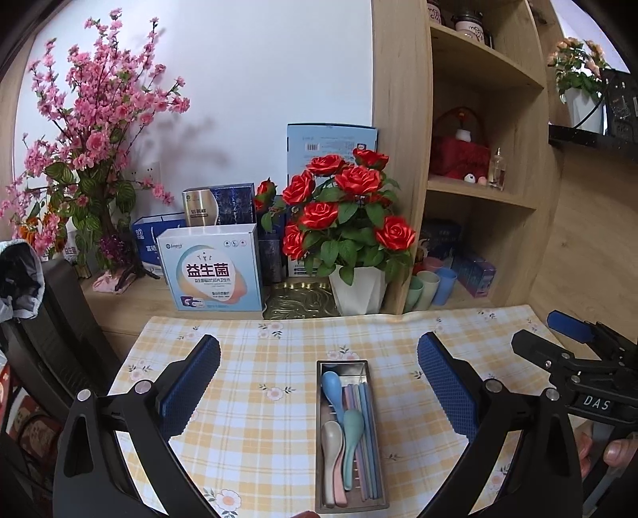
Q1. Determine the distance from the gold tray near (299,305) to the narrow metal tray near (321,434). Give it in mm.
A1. Roughly 416 mm.

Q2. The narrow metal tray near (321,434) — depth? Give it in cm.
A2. I'd say 30.7 cm.

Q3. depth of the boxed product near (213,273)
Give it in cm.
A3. 59.7 cm.

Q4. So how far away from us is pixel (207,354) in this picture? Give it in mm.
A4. 93 mm, roughly.

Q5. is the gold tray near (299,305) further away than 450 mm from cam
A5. Yes.

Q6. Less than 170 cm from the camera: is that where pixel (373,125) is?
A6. Yes.

